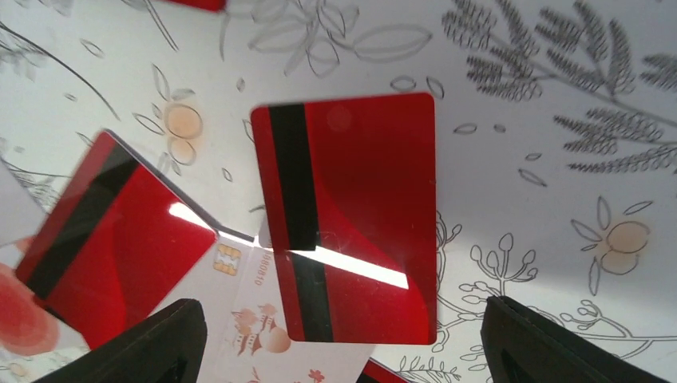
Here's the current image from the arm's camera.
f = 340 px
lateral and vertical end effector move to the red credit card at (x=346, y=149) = 0.1 centimetres left, 4.0 centimetres up
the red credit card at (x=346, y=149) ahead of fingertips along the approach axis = 2.7 centimetres
